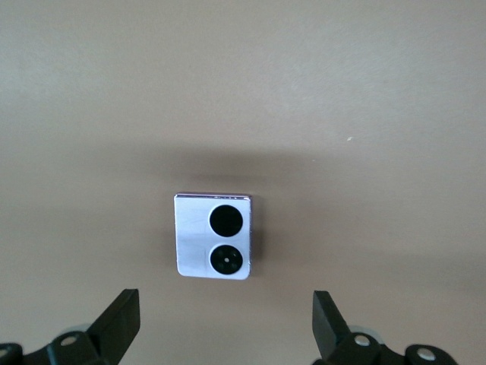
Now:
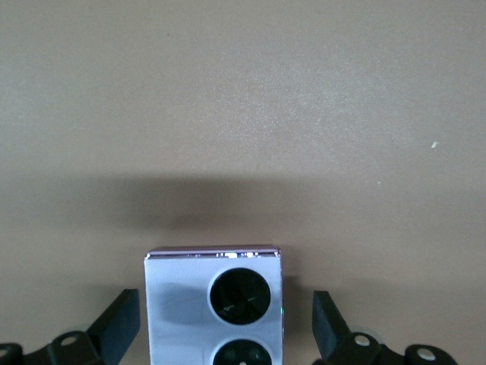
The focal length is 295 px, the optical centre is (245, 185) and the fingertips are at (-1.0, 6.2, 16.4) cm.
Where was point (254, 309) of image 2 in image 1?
[233, 228]
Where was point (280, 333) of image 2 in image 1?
[248, 243]
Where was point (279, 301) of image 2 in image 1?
[248, 225]
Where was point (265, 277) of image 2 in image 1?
[240, 211]
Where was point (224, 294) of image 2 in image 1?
[217, 219]
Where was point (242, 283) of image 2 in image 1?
[227, 213]
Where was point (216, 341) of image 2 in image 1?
[212, 245]
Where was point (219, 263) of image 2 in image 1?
[215, 201]
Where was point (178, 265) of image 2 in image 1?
[192, 201]
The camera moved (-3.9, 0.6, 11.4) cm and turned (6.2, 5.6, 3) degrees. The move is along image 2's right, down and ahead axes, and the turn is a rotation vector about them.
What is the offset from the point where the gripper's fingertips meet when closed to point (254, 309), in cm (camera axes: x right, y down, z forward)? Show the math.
Same point in image 1: (233, 228)
Lens distortion: small
Corrected for the turn = (233, 228) rotated by (-6.2, -5.6, -3) degrees = (207, 263)
Disparity in x = 207 - 254 = -47 px
Pixels from centre = 207 - 245 = -38 px
Depth = (focal length * move right - pixels from centre * move ahead) / disparity = (295 * (-3.9) - (-38) * 11.4) / (-47) = (-1150.5 - (-433.2)) / (-47) = -717.3 / (-47) = 15.3 cm
Right of the camera = (x - centre x) * depth / focal length = (254 - 245) * 15.3 / 295 = 0.5 cm
Down from the camera = (y - centre y) * depth / focal length = (309 - 185) * 15.3 / 295 = 6.4 cm
From the fingertips = (right, down, depth) - fingertips = (0.5, 6.4, 15.3) - (-1.0, 6.2, 16.4) = (1.5, 0.2, -1.1) cm
If I closed now, would that point be between the fingertips? yes
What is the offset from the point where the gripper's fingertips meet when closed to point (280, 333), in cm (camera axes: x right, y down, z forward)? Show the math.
Same point in image 1: (248, 243)
Lens distortion: small
Corrected for the turn = (248, 243) rotated by (-6.2, -5.6, -3) degrees = (223, 278)
Disparity in x = 223 - 280 = -57 px
Pixels from centre = 223 - 245 = -22 px
Depth = (focal length * move right - pixels from centre * move ahead) / disparity = (295 * (-3.9) - (-22) * 11.4) / (-57) = (-1150.5 - (-250.8)) / (-57) = -899.7 / (-57) = 15.8 cm
Right of the camera = (x - centre x) * depth / focal length = (280 - 245) * 15.8 / 295 = 1.9 cm
Down from the camera = (y - centre y) * depth / focal length = (333 - 185) * 15.8 / 295 = 7.9 cm
From the fingertips = (right, down, depth) - fingertips = (1.9, 7.9, 15.8) - (-1.0, 6.2, 16.4) = (2.9, 1.7, -0.6) cm
If I closed now, would that point be between the fingertips? maybe
